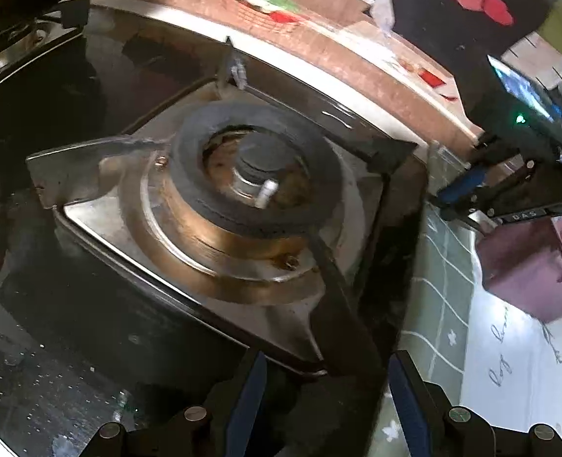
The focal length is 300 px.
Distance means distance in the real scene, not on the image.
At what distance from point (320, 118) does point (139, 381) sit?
0.904ft

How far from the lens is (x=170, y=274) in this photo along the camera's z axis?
0.16 metres

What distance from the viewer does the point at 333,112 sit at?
1.030 ft

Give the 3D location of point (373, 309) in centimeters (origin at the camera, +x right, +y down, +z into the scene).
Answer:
(6.4, 5.5, 19.5)

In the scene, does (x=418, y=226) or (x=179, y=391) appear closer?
(x=179, y=391)

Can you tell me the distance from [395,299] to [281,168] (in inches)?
4.91

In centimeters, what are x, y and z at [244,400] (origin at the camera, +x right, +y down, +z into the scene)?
(-1.3, 5.3, 8.4)

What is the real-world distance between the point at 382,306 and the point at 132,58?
34.2cm

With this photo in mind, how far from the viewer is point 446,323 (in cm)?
21.4

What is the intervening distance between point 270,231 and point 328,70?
31.2 centimetres

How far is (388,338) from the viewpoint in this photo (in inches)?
7.36

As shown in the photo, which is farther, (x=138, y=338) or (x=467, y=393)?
(x=467, y=393)

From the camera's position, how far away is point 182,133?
0.18 meters

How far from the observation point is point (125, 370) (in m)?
0.13

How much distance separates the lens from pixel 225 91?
261 millimetres

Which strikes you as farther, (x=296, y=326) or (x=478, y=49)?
(x=478, y=49)

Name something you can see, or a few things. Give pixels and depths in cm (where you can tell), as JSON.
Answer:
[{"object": "purple plastic utensil holder", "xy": [536, 273], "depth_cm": 23.6}, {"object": "black glass gas stove", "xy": [80, 317]}, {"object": "green checked countertop mat", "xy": [443, 297], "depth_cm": 22.4}]

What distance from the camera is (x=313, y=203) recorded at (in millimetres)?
188
